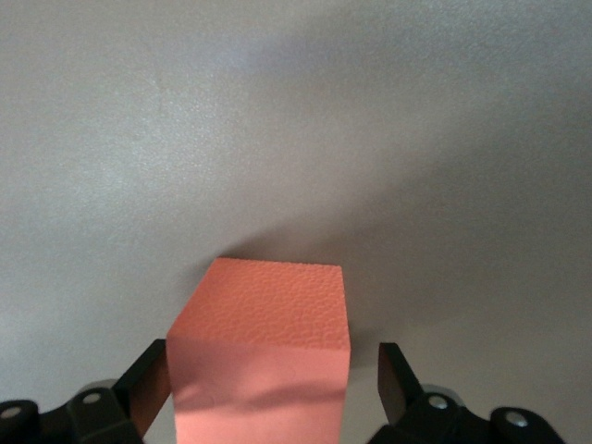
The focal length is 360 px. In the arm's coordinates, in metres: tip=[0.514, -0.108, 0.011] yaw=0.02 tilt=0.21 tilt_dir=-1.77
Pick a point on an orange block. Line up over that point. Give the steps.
Orange block: at (257, 341)
Spot straight below the gripper: (276, 361)
Error right in the image ≈ 0.000 m
Error up in the image ≈ 0.038 m
Image right, in the arm's axes = (cos(yaw), sin(yaw)) = (cos(0.02), sin(0.02)) = (1.000, 0.020)
Image up, in the arm's axes = (-sin(yaw), cos(yaw)) = (-0.020, 1.000)
Move = error right * image right + error up * image up = 0.000 * (1.000, 0.020) + 0.038 * (-0.020, 1.000) = (-0.001, 0.038) m
Target = tip + move = (0.514, -0.108) + (-0.001, 0.038) = (0.513, -0.070) m
Length of the move = sqrt((-0.001)^2 + 0.038^2) = 0.038 m
Lined up before moving (within 0.02 m)? 0.038 >= 0.02, so no
